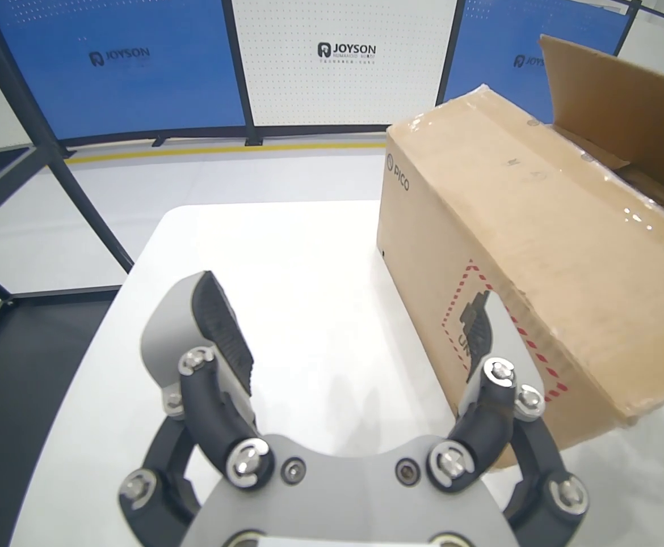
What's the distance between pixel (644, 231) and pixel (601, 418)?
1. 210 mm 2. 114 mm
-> 2.
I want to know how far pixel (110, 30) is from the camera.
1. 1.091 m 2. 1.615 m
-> 2.
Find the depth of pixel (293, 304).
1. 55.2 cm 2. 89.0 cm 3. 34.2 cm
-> 3.
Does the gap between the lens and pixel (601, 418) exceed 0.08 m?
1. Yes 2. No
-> 1.
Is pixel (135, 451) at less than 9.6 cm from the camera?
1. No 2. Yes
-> 1.
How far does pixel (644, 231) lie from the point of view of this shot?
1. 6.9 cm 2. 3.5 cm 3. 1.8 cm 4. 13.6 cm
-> 4.
